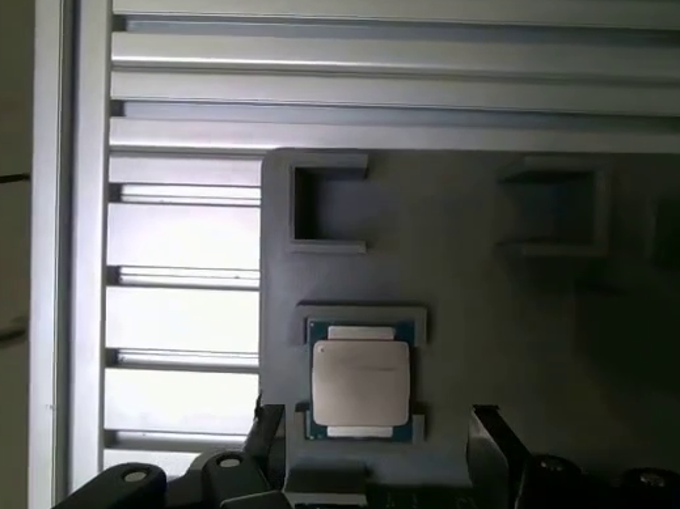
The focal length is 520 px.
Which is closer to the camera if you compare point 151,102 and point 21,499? Point 151,102.
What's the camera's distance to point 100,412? Roughly 24.6 centimetres.
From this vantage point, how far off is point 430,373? Roughly 23.7 centimetres.
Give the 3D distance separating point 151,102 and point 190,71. Roughly 2.4 centimetres.
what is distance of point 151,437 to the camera Roughly 24.7 centimetres.
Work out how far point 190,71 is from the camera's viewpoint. Roughly 24.3 centimetres.
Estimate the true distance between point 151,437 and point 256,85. Roughly 17.5 centimetres.
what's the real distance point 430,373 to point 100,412 Roughly 15.9 centimetres.
